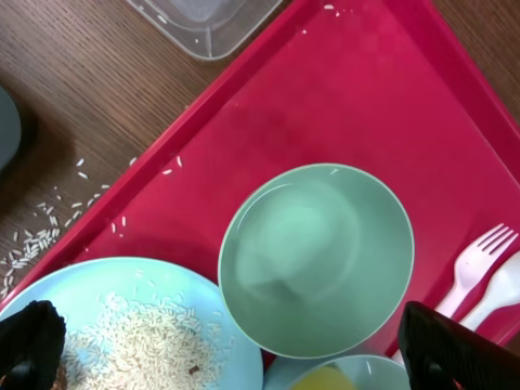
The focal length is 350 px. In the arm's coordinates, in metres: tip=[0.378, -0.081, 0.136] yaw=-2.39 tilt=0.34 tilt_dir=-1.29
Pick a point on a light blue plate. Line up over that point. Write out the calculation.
Light blue plate: pixel (75, 286)
Spot straight below the gripper: (196, 213)
Offset right in the picture ≈ -0.078 m
Offset up in the picture ≈ -0.044 m
Picture right, in the arm's axes = (cos(yaw), sin(yaw)) = (cos(-2.39), sin(-2.39)) = (-0.731, -0.683)
Picture up, in the arm's axes = (-sin(yaw), cos(yaw)) = (0.683, -0.731)
Move = offset right × picture right + offset up × picture up = -0.078 × (-0.731, -0.683) + (-0.044) × (0.683, -0.731) = (0.027, 0.085) m
Target = tip + move = (0.378, -0.081) + (0.027, 0.085) = (0.405, 0.004) m
Distance to move = √(0.027² + 0.085²) = 0.089 m
Lined up already (within 0.02 m)? 0.089 ≥ 0.02, so no
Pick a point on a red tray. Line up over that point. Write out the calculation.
Red tray: pixel (354, 88)
Spot straight below the gripper: (196, 213)
Offset right in the picture ≈ 0.107 m
Offset up in the picture ≈ 0.085 m
Picture right, in the arm's axes = (cos(yaw), sin(yaw)) = (cos(-2.39), sin(-2.39)) = (-0.731, -0.683)
Picture up, in the arm's axes = (-sin(yaw), cos(yaw)) = (0.683, -0.731)
Move = offset right × picture right + offset up × picture up = 0.107 × (-0.731, -0.683) + 0.085 × (0.683, -0.731) = (-0.020, -0.135) m
Target = tip + move = (0.378, -0.081) + (-0.020, -0.135) = (0.358, -0.216) m
Distance to move = √((-0.020)² + (-0.135)²) = 0.136 m
Lined up already (within 0.02 m)? 0.136 ≥ 0.02, so no
